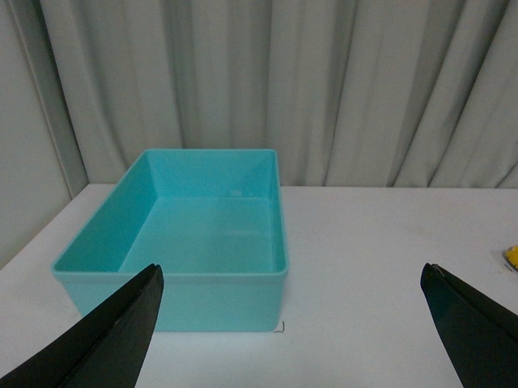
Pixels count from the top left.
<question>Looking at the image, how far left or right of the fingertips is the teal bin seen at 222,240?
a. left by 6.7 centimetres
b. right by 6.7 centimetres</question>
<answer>a.</answer>
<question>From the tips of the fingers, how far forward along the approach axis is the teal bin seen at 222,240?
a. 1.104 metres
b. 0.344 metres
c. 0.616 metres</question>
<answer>b.</answer>
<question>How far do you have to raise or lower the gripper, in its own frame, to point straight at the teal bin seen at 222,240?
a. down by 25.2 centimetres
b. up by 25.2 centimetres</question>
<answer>a.</answer>
